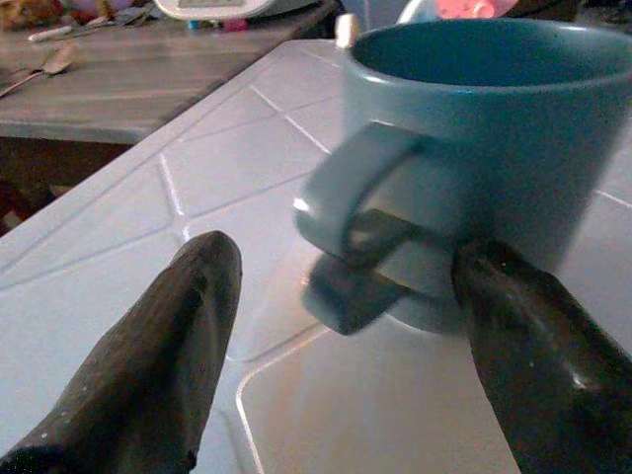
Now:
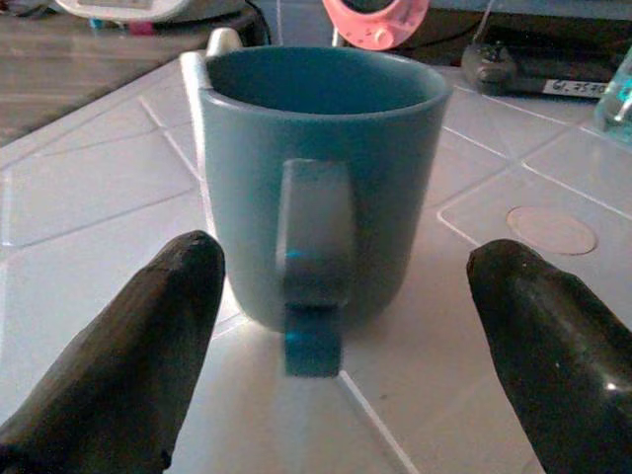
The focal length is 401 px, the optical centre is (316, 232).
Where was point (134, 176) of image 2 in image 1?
[271, 154]
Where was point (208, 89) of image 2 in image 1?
moved
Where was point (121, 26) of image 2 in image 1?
[216, 24]
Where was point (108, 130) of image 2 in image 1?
[233, 117]
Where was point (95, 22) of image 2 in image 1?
[192, 23]
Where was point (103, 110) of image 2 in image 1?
[222, 99]
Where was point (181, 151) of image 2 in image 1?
[306, 132]
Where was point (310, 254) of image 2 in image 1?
moved
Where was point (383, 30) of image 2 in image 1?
[483, 3]
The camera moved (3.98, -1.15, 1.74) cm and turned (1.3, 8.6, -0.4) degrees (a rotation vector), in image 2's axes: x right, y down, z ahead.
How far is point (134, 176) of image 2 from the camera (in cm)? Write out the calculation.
Same point in image 1: (271, 154)
Lens distortion: small
Corrected for the turn = (271, 154) rotated by (-1.3, -8.6, 0.4) degrees = (209, 161)
Shift in x = 209 − 134 = 75 px
Pixels from centre = 209 − 316 = -107 px
Depth = (focal length × move right − pixels from centre × move ahead) / shift = (401 × 3.98 − (-107) × 1.74) / 75 = (1595.98 − (-186.18)) / 75 = 1782.16 / 75 = 23.8 cm
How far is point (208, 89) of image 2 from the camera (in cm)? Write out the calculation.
Same point in image 1: it moved, so can't triangulate
Depth by eye ≈ 11.1 cm
